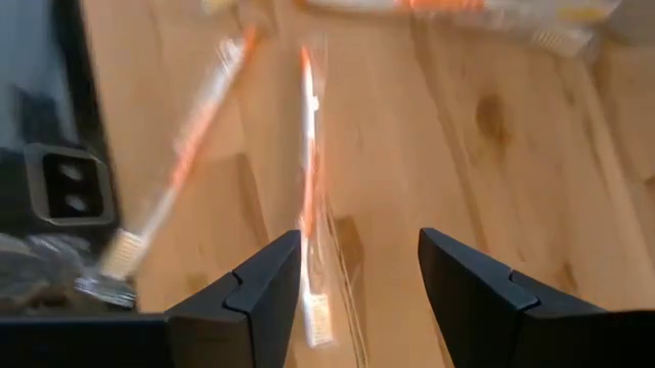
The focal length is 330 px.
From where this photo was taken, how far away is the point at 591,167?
20.0 centimeters

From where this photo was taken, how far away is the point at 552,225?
19.9 centimeters

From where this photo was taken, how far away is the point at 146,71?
22.6 centimeters

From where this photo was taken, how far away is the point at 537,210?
20.0 centimeters

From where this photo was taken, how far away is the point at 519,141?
20.4 centimeters

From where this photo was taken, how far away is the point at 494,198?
20.3 centimeters

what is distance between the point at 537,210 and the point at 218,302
20.2 centimeters

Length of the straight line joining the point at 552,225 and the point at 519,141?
5.5 centimeters

